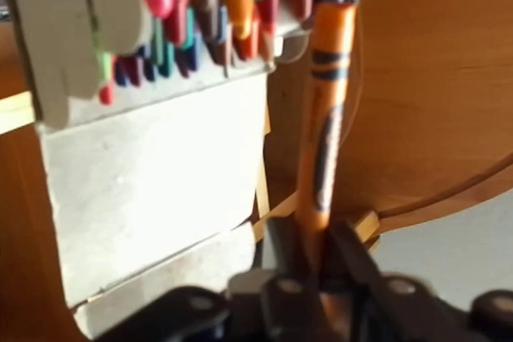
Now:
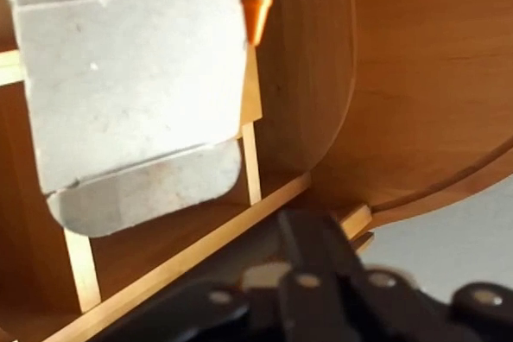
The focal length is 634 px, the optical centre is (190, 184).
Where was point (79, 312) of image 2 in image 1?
out of view
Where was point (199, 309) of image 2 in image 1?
on the gripper
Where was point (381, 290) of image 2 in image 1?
on the gripper
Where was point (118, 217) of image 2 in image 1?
hidden
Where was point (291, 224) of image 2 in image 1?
on the gripper
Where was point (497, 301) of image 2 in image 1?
on the gripper
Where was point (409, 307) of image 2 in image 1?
on the gripper
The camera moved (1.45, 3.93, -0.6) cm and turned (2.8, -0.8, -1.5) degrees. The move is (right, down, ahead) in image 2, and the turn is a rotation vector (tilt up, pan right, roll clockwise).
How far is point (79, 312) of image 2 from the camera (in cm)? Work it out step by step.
Match in image 1: out of view, so can't triangulate
Estimated depth ≈ 41.0 cm
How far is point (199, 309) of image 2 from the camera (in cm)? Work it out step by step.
Match in image 1: it moves with the camera, so can't triangulate
Estimated depth ≈ 11.6 cm
